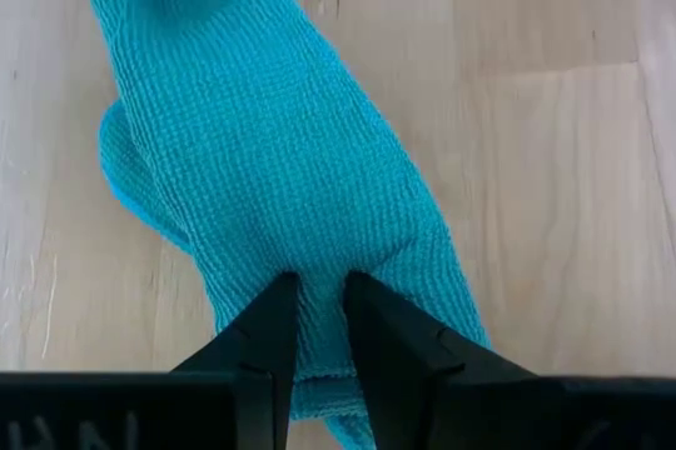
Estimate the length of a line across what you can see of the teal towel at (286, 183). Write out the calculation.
True size ≈ 5.9 cm
Edges: (191, 255), (379, 115)
Size in the image = sqrt((379 - 191)^2 + (255 - 115)^2) = 234 px
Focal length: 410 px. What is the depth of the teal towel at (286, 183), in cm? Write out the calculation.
Depth = focal length * true size / size in the image = 410 * 5.9 / 234 = 10.3 cm
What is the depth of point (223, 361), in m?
0.06
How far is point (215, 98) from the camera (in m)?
0.11
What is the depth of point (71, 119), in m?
0.13
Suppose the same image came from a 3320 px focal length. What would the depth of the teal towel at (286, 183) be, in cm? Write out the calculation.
Depth = focal length * true size / size in the image = 3320 * 5.9 / 234 = 83.7 cm
